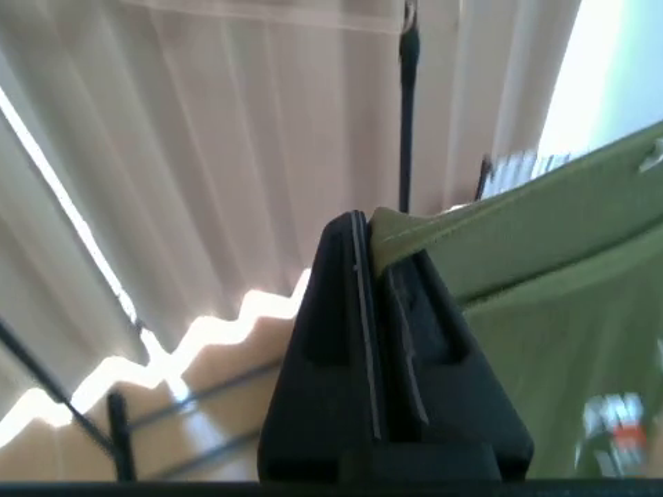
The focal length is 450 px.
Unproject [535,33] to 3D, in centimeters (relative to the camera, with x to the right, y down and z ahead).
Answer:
(55.1, -58.4, 121.9)

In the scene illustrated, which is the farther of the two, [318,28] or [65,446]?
[65,446]

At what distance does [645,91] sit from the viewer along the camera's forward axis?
47.78 inches

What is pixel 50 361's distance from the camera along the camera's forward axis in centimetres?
108.8

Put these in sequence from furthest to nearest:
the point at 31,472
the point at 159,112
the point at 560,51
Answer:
the point at 560,51 → the point at 31,472 → the point at 159,112

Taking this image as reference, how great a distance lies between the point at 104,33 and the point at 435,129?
827 mm

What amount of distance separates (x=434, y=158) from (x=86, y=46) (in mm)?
905

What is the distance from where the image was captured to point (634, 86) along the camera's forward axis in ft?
4.044

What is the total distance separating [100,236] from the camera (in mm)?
951

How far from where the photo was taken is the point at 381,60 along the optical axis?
1.018m

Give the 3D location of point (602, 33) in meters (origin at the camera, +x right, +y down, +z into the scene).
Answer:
(0.755, -0.599, 1.249)

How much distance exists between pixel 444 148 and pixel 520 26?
360 mm

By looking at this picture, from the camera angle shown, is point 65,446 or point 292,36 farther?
point 65,446

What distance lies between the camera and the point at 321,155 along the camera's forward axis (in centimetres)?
109.2

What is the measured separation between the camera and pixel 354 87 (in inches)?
40.31

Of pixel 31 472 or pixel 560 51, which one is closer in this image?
pixel 31 472

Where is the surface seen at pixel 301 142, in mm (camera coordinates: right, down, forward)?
(-71, -246, 1047)

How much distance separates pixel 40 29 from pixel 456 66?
0.898m

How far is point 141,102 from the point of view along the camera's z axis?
0.821 m

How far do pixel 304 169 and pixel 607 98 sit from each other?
3.042 ft

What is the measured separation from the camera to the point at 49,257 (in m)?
0.938

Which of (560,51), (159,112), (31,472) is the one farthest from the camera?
(560,51)

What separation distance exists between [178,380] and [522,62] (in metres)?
1.293
